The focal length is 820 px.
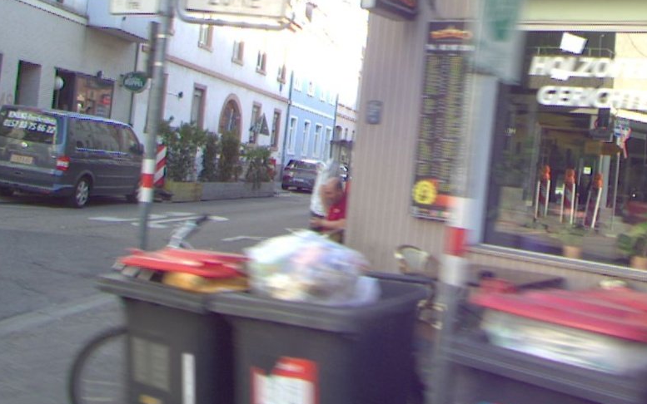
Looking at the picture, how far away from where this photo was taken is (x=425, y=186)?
23.2ft

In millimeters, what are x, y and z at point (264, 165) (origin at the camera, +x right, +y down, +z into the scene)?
(-2092, -1321, 30467)

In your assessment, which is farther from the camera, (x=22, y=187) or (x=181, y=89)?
(x=181, y=89)

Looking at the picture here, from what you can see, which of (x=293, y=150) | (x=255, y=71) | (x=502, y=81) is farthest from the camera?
(x=293, y=150)

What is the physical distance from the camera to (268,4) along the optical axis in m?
5.78

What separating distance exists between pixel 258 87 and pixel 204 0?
34.2m

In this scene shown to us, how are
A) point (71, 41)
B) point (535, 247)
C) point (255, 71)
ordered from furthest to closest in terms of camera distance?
point (255, 71) > point (71, 41) > point (535, 247)

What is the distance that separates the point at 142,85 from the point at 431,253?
21.0 metres

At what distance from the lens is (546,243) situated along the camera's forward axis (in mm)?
6901

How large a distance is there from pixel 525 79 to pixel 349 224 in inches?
192

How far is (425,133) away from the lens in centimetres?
703

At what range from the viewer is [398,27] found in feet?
24.1

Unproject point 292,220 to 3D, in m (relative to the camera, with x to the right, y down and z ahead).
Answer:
(-0.73, 0.45, 21.03)

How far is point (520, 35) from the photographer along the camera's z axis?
2818mm

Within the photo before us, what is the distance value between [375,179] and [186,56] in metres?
25.0

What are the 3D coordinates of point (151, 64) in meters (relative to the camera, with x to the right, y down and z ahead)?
(-5.78, -4.53, 28.71)

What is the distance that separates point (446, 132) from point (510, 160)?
68 centimetres

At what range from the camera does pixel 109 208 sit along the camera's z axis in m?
19.2

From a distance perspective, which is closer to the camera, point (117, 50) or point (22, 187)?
point (22, 187)

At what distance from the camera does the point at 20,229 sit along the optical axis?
43.6 ft

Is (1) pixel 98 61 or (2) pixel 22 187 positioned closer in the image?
(2) pixel 22 187

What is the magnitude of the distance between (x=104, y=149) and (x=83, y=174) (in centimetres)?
124

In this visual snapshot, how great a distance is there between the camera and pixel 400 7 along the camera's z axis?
700 centimetres
